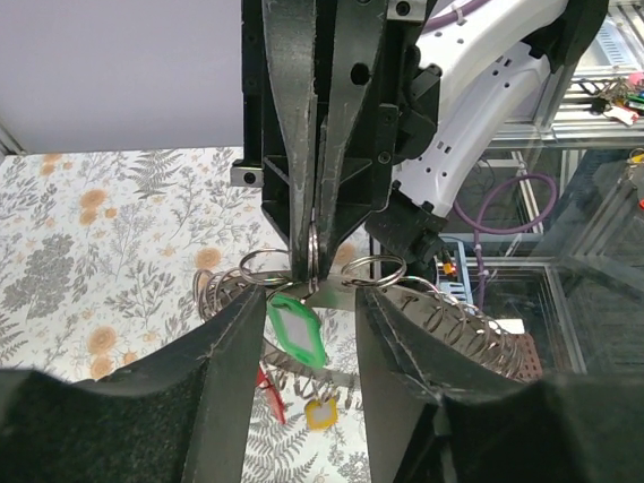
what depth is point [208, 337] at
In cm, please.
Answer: 9.5 cm.
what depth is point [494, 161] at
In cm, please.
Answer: 78.8 cm.
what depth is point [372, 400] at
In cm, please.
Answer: 10.6 cm.
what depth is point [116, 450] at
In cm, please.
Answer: 4.7 cm.
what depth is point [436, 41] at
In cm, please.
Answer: 34.5 cm.
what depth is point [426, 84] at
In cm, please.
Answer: 31.8 cm.
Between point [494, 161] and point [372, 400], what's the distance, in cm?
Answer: 76.5 cm.
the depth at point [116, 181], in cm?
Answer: 77.8 cm.
